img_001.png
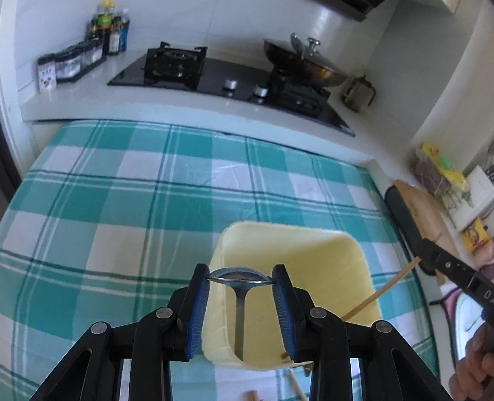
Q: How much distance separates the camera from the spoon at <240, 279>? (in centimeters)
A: Roughly 10.8 cm.
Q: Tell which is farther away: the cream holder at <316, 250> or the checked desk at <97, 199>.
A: The checked desk.
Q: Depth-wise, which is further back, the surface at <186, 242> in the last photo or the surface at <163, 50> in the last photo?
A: The surface at <163, 50> in the last photo.
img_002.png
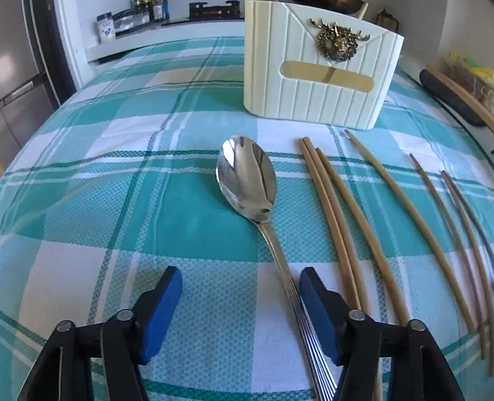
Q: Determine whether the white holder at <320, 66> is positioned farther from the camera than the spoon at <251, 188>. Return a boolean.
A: True
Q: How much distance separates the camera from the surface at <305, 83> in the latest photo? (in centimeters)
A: Roughly 18.8 cm.
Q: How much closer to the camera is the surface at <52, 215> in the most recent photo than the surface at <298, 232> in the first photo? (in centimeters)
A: 8.1 cm.
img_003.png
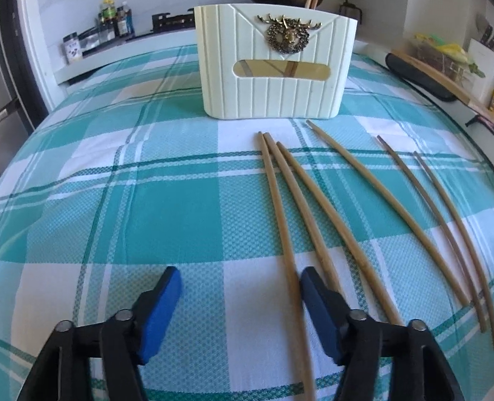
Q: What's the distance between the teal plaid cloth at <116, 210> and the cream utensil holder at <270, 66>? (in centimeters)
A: Roughly 18.4 cm.
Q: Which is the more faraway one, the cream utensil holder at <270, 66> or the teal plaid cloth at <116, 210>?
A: The cream utensil holder.
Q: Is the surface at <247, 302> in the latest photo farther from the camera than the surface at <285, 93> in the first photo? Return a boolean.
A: False
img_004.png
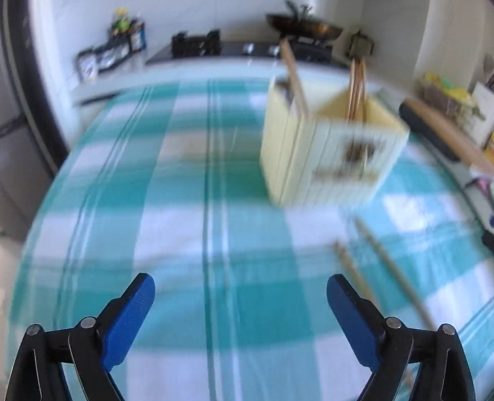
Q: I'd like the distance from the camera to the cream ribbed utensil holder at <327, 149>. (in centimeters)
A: Roughly 20.6 cm.
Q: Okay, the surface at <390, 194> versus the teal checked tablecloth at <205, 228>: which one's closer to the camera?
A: The teal checked tablecloth at <205, 228>.
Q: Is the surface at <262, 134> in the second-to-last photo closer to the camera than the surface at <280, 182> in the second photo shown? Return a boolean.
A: False
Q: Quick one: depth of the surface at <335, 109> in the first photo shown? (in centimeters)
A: Roughly 80.1 cm.
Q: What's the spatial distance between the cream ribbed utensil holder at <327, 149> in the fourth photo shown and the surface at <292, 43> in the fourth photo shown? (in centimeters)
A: Roughly 74.2 cm.
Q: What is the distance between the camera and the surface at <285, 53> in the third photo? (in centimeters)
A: Roughly 17.0 cm.
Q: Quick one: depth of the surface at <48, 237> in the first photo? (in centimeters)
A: Roughly 22.6 cm.
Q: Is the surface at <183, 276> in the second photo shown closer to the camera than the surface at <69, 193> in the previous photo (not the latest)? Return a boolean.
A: True
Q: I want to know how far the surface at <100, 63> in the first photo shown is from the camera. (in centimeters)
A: Roughly 54.0 cm.
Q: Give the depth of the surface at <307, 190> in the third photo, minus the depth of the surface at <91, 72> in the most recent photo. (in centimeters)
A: -32.6 cm.
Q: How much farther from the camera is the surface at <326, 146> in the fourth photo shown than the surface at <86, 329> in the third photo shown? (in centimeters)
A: 14.4 cm.
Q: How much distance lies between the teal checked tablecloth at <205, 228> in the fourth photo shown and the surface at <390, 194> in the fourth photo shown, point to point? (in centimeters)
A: Roughly 29.8 cm.
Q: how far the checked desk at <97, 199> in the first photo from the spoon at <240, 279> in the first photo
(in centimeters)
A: Roughly 30.4 cm.
